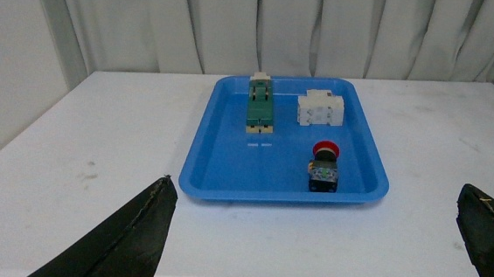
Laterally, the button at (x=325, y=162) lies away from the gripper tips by 52 millimeters to the right.
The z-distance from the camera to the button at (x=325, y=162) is 458 millimeters.
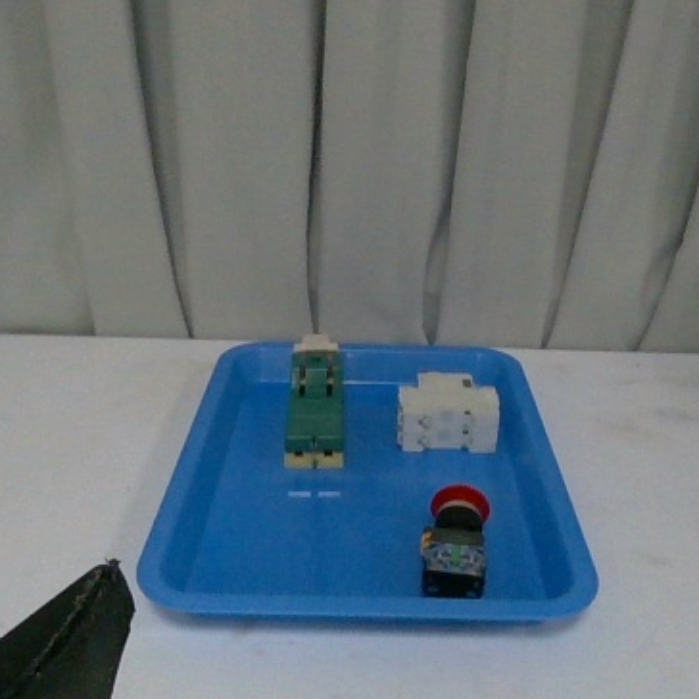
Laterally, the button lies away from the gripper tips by 48 millimeters to the right.
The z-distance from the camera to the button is 452 millimeters.
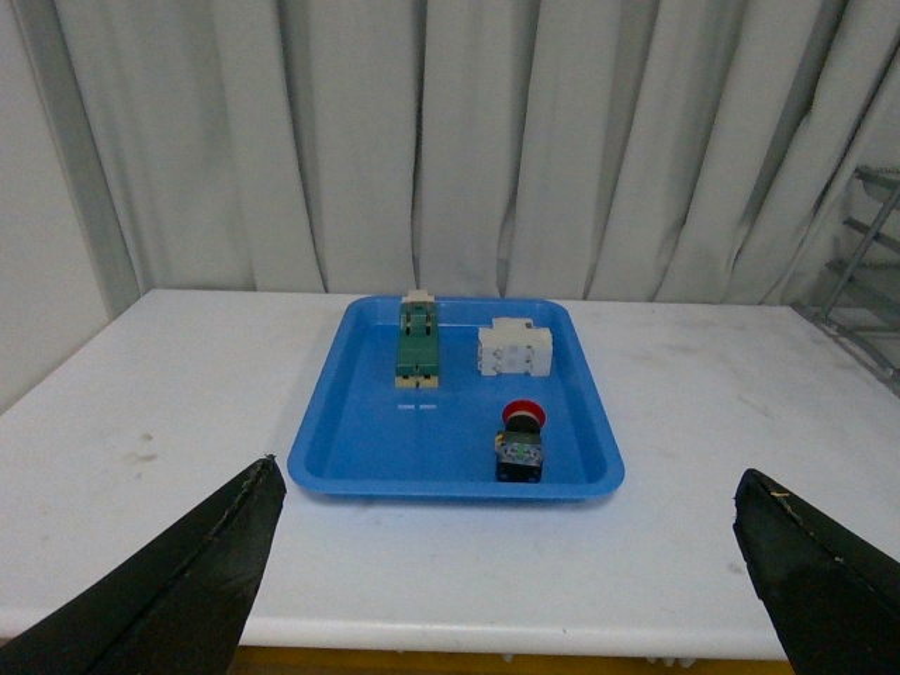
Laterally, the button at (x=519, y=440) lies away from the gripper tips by 49 millimeters to the right.
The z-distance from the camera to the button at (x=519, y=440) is 461 millimeters.
